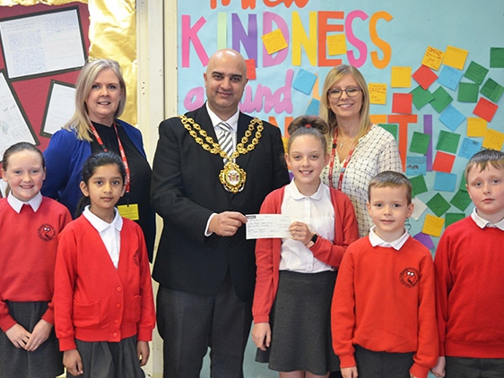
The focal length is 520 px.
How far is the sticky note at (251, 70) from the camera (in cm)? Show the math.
Edges: (249, 58), (252, 79)
Physical size ≈ 13.4 cm
Size in pixels = √((252 - 249)² + (79 - 58)²) = 21 px
Distance = focal length × physical size / size in pixels = 520 × 13.4 / 21 = 331.8 cm
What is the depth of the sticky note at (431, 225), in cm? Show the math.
Edges: (423, 221), (443, 227)
Physical size ≈ 13.2 cm
Size in pixels = √((443 - 423)² + (227 - 221)²) = 21 px
Distance = focal length × physical size / size in pixels = 520 × 13.2 / 21 = 326.9 cm
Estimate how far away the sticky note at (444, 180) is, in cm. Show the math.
Edges: (434, 182), (456, 182)
Physical size ≈ 14.2 cm
Size in pixels = 456 - 434 = 22 px
Distance = focal length × physical size / size in pixels = 520 × 14.2 / 22 = 335.6 cm
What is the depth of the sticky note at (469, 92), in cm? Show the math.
Edges: (457, 92), (478, 92)
Physical size ≈ 13.0 cm
Size in pixels = 478 - 457 = 21 px
Distance = focal length × physical size / size in pixels = 520 × 13.0 / 21 = 321.9 cm
